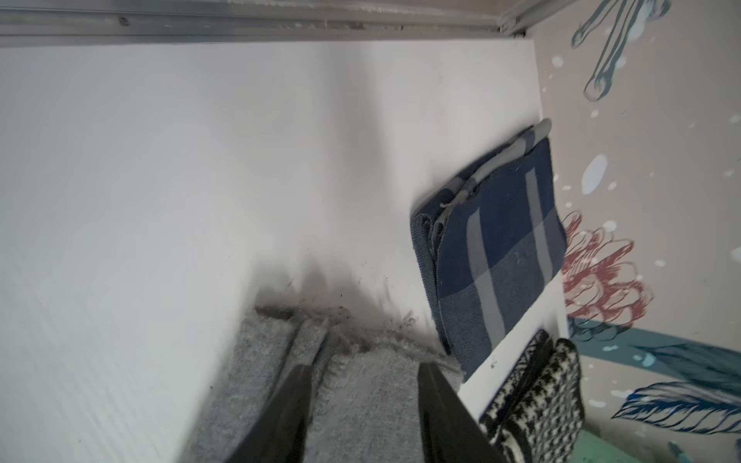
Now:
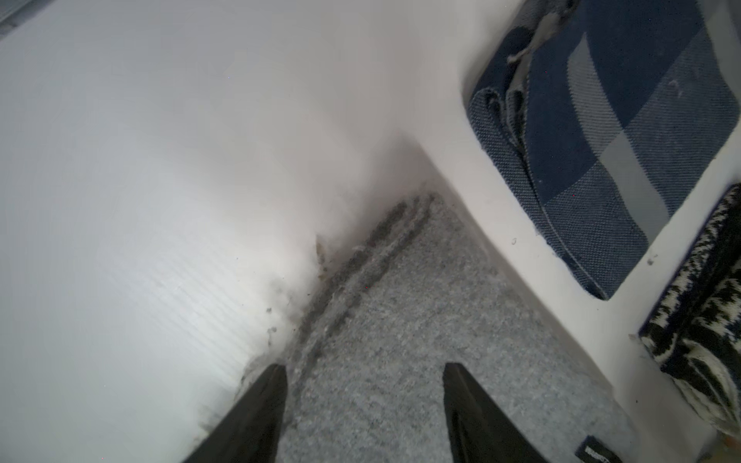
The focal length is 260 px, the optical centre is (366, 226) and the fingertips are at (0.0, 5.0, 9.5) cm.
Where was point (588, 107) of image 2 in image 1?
[474, 249]
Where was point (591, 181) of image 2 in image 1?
[467, 294]
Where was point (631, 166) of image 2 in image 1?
[490, 294]
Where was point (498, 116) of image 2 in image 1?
[427, 232]
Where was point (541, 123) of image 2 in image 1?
[448, 247]
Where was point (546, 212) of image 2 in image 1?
[440, 305]
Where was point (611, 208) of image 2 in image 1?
[475, 317]
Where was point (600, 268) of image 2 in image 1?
[463, 357]
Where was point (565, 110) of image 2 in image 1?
[462, 245]
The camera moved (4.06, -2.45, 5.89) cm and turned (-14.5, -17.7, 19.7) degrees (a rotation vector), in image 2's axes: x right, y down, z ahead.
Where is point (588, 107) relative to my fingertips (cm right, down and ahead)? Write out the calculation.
Same point in image 1: (474, 249)
Lens distortion: small, but non-square pixels can throw off triangulation
Depth ≈ 18.9 cm
Right of the camera ≈ 16.2 cm
Down from the camera ≈ -8.1 cm
From the fingertips = (right, down, depth) - fingertips = (16.2, -8.1, 18.9) - (0.0, 5.0, 9.5) = (16.2, -13.1, 9.4) cm
Between the fingers? no
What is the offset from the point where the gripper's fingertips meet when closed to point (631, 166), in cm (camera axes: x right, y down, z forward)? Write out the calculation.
Same point in image 1: (490, 294)
Lens distortion: small, but non-square pixels can throw off triangulation
Depth ≈ 20.7 cm
Right of the camera ≈ 21.2 cm
Down from the camera ≈ -4.4 cm
From the fingertips = (right, down, depth) - fingertips = (21.2, -4.4, 20.7) - (0.0, 5.0, 9.5) = (21.2, -9.4, 11.2) cm
Between the fingers? no
